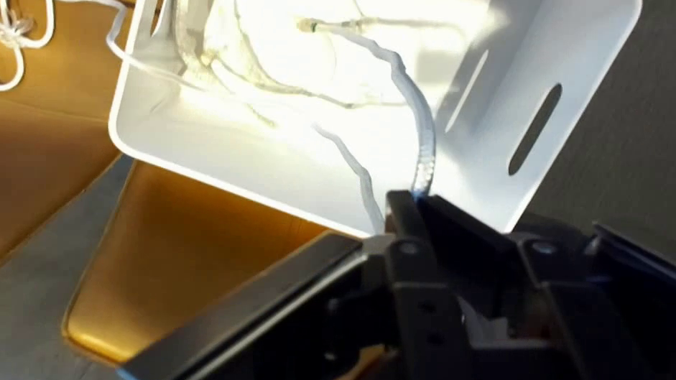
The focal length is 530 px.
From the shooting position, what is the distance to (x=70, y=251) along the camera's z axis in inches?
27.31

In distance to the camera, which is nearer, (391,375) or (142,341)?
(391,375)

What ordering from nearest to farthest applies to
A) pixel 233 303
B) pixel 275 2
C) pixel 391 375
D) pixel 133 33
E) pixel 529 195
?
1. pixel 391 375
2. pixel 233 303
3. pixel 133 33
4. pixel 529 195
5. pixel 275 2

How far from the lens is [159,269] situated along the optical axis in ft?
1.673

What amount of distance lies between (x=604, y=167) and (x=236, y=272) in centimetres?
121.6

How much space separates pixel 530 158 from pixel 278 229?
293 millimetres

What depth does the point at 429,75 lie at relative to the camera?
1.960ft

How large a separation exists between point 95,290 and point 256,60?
0.289m

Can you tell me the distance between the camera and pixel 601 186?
144.8 cm

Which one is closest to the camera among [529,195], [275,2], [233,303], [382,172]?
[233,303]

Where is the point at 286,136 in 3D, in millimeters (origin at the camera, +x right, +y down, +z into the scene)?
(-61, -63, 618)

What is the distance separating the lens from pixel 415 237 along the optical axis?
0.130 m

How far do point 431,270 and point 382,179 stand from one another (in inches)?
21.04

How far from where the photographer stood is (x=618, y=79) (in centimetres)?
135.9

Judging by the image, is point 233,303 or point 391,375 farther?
point 233,303

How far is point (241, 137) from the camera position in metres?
0.592

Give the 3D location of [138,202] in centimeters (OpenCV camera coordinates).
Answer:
(-21.4, 1.4, 56.4)

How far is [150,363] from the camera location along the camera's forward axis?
9.0 centimetres

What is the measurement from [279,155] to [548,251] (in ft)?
1.584

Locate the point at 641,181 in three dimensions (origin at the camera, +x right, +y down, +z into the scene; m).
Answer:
(0.830, -0.024, 1.452)

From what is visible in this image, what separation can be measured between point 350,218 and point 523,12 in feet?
0.968

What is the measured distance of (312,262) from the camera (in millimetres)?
122

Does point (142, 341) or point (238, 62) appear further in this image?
point (238, 62)
